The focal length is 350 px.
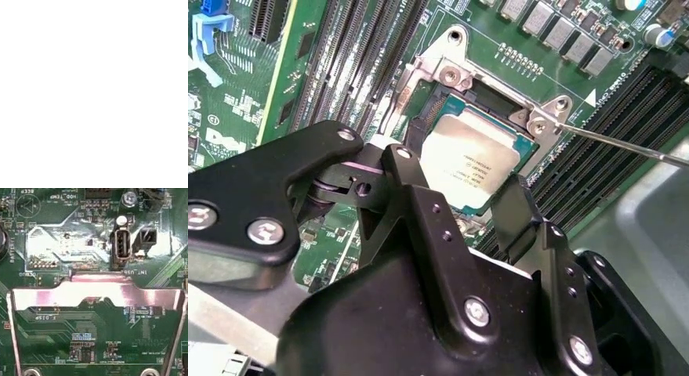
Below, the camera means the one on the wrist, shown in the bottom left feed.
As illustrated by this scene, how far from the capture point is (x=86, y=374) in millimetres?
160

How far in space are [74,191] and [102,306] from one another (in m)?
0.060

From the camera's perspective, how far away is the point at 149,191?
0.163 meters

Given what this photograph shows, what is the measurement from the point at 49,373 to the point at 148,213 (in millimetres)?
92

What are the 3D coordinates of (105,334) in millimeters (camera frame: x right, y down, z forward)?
(5, 25, 164)

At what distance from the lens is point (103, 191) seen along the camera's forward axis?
0.572 ft

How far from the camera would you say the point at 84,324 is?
0.165 metres

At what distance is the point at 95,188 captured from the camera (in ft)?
0.571

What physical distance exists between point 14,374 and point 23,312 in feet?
0.098

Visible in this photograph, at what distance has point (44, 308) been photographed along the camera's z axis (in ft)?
0.542

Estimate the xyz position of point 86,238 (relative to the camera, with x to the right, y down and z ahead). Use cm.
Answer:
(-0.4, -2.1, 17.4)

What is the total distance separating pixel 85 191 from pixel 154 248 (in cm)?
4.4

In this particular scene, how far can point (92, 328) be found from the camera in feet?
0.540

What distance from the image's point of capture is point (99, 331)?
165mm

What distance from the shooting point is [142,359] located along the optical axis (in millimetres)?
163

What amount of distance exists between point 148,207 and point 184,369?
0.079m

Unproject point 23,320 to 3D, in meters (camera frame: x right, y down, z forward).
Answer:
(-0.034, 0.018, 0.163)
